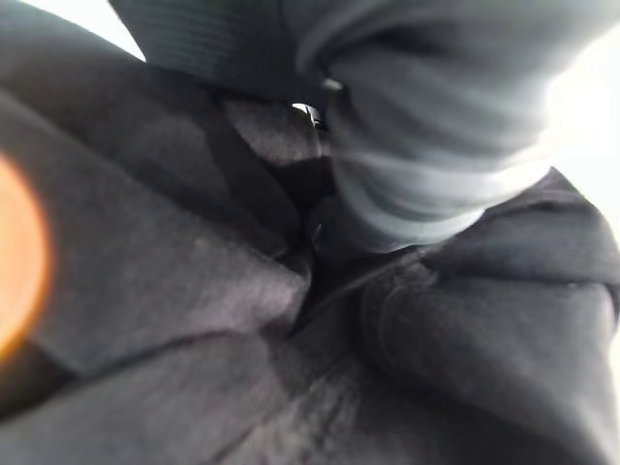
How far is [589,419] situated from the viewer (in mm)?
79

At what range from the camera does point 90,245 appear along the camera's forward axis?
7.1 cm

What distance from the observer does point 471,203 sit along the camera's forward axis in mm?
90

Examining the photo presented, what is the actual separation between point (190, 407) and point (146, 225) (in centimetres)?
4.7

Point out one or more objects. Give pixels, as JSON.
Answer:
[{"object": "dark cloth", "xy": [195, 292]}]

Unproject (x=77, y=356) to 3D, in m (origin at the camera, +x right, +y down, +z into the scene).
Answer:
(-0.051, 0.023, 0.065)

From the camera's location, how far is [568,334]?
9.1cm

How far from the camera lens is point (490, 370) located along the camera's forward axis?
9.0 centimetres

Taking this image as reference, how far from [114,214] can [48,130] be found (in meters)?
0.027

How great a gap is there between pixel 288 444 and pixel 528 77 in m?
0.104

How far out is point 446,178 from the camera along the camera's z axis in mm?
88

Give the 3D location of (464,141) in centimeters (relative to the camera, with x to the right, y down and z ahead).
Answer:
(3.7, -2.7, 7.7)

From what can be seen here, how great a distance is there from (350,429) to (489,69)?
0.096 m

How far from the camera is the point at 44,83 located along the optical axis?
105 millimetres

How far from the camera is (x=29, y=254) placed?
0.066 metres
